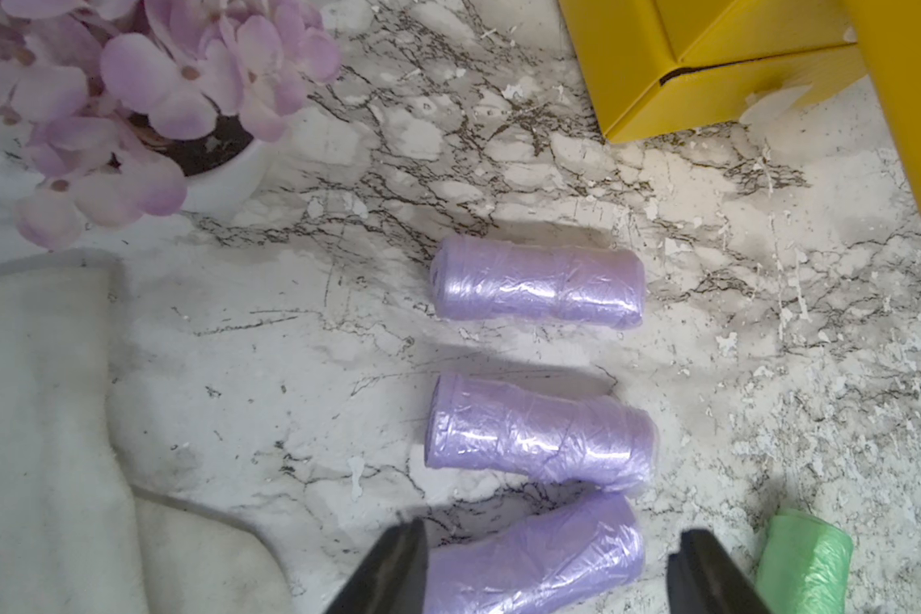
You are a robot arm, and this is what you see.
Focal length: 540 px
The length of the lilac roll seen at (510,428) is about 10 centimeters.
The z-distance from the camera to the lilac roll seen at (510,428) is 23 centimeters.
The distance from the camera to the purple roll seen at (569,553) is 22 centimeters.
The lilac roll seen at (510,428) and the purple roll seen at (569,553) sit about 5 centimeters from each other.
